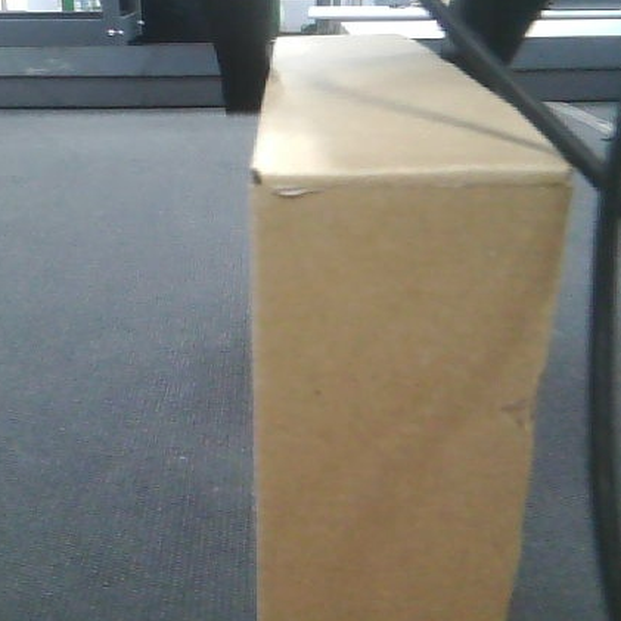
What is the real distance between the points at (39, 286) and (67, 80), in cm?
57.1
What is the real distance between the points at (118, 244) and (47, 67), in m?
0.522
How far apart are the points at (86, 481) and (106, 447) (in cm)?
2.1
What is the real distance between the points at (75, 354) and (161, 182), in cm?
33.2
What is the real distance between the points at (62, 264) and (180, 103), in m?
0.520
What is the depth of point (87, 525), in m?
0.263
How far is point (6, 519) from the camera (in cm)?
26.8
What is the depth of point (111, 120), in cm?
96.2
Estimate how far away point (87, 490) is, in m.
0.281
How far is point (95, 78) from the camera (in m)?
0.957
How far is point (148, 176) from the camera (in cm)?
70.7
